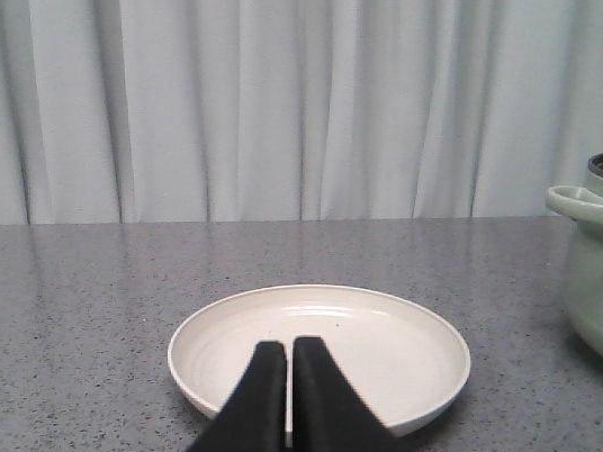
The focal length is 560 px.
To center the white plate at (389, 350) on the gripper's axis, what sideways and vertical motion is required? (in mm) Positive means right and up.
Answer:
[78, -150]
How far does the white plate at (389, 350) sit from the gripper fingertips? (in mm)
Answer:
293
